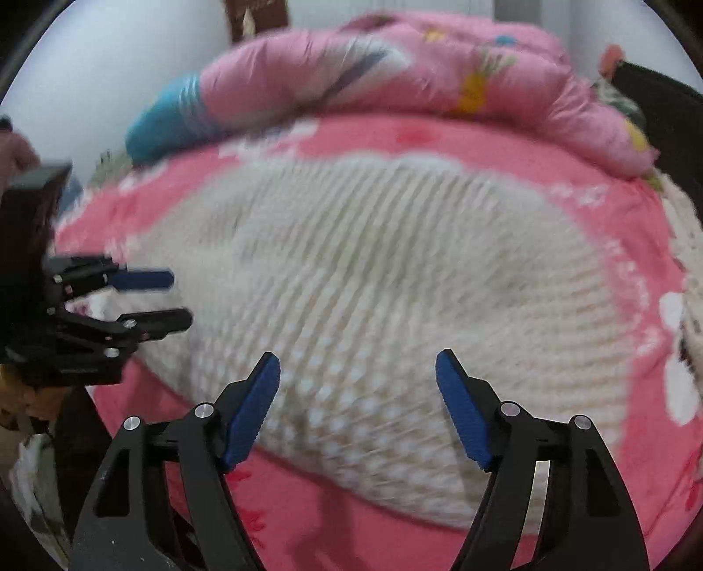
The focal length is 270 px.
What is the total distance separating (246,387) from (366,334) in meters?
0.106

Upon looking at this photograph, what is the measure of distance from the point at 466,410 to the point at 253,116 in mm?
839

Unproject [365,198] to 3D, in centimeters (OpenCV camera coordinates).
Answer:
(0.7, -8.5, 24.4)

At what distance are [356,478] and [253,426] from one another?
104 mm

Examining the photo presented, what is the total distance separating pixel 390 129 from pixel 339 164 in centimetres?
32.4

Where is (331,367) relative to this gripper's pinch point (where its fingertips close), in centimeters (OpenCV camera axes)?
(-1.8, 1.6, 4.6)

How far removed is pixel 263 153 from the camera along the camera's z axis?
51.9 centimetres

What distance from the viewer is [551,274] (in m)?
0.192

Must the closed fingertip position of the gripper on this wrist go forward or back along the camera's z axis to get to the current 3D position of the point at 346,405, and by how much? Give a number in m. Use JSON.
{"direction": "forward", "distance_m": 0.034}

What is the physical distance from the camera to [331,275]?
0.208m

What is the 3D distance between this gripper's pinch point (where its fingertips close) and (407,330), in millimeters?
64

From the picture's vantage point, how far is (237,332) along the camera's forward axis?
0.204 meters

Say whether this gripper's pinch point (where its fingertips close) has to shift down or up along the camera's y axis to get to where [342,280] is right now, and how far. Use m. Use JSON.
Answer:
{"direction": "up", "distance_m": 0.043}

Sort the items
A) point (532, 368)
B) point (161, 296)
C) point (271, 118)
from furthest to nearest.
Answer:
1. point (271, 118)
2. point (161, 296)
3. point (532, 368)

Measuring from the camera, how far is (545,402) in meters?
0.148

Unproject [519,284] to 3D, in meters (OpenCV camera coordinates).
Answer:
(0.132, -0.004, 0.195)

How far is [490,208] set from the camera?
0.229 meters

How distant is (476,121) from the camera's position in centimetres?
55.1

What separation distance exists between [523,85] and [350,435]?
75.8 cm

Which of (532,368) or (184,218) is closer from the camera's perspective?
(532,368)

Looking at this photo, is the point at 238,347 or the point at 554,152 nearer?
the point at 238,347

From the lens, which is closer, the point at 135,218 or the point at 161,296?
the point at 161,296

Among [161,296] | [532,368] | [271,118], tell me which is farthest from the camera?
[271,118]

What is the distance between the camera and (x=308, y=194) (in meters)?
0.267

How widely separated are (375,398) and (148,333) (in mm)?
168

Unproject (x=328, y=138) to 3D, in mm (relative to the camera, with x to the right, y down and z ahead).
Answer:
(-64, -327, 522)

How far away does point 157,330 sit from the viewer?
15.9 cm
